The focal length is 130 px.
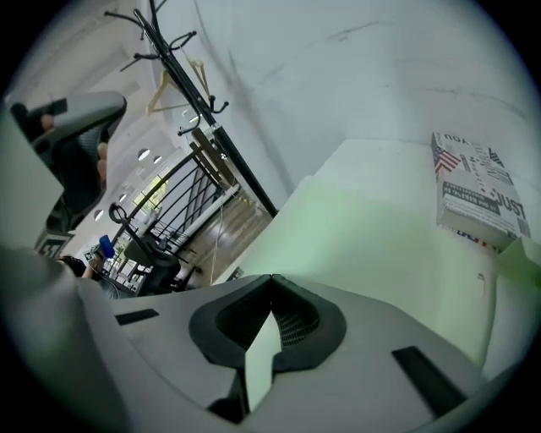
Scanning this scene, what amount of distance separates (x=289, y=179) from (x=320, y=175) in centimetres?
48.7

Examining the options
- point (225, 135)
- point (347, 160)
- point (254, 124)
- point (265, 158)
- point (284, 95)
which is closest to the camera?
point (347, 160)

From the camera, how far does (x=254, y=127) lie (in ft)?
1.988

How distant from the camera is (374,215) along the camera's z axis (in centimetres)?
16.2

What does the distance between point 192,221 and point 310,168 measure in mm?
2306

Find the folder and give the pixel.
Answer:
[372, 238]

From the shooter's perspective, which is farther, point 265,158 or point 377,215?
point 265,158

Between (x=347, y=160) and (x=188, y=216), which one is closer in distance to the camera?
(x=347, y=160)

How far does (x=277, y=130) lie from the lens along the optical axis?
0.522 metres

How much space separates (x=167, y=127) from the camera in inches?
101.40

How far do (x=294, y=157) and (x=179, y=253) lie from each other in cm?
242.4

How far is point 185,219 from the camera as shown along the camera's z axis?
2.086 m

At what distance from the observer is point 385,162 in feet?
0.676

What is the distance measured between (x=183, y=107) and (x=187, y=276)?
149.39 inches

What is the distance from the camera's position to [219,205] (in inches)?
81.86

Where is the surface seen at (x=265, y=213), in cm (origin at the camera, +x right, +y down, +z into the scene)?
(-6.9, 0.1, 154.6)

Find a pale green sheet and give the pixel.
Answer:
(260, 356)

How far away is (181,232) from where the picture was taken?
6.648ft

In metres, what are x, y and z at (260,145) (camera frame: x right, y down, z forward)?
(-0.058, -0.398, 0.702)
